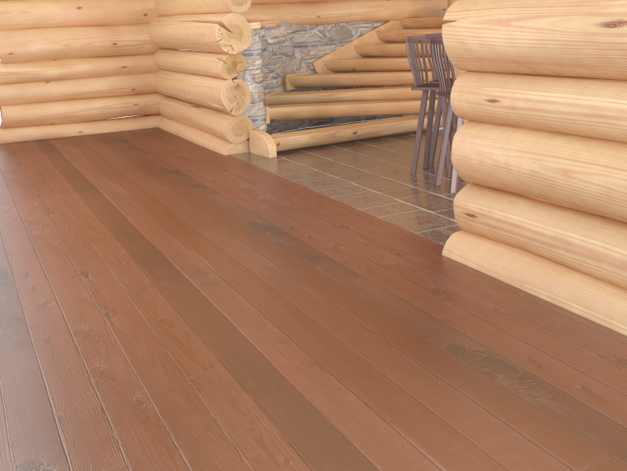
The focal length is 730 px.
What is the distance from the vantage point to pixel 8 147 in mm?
10122

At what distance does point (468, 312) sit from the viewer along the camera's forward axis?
3908mm

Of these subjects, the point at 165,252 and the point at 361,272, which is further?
the point at 165,252

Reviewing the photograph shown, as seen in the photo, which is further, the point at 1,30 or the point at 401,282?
the point at 1,30

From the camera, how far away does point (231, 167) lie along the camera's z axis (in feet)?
26.2

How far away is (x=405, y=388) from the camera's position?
315 cm

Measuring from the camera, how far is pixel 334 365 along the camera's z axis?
3381 millimetres

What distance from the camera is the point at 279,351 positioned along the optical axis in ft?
11.6

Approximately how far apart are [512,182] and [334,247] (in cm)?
137

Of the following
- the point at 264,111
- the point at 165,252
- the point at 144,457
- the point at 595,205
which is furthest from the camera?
the point at 264,111

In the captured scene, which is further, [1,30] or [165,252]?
[1,30]

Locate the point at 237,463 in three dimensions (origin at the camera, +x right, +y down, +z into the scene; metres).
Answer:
(-0.28, 0.83, 2.67)

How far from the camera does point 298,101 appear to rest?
9688 mm

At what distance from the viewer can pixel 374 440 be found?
109 inches

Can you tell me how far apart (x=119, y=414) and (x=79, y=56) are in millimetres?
8744

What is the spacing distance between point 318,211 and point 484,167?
1.92 metres

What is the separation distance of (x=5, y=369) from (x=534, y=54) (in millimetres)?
3123

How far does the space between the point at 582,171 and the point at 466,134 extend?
100 cm

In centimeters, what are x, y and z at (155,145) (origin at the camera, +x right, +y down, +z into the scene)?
(-210, -119, 968)

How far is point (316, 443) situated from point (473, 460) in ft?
1.91

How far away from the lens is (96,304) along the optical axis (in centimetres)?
425

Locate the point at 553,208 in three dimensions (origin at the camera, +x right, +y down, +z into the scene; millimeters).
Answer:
(1345, -153, 4107)

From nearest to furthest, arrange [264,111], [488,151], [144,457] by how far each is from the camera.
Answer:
[144,457] → [488,151] → [264,111]
